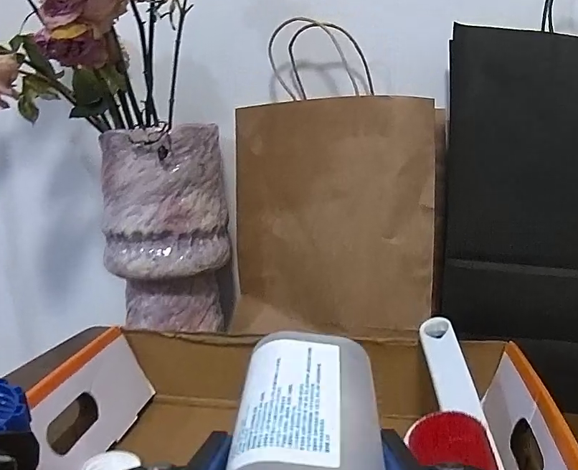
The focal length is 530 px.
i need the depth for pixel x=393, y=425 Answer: Roughly 40.0cm from the viewpoint.
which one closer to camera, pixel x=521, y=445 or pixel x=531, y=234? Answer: That would be pixel x=521, y=445.
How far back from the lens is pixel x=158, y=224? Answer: About 49.2cm.
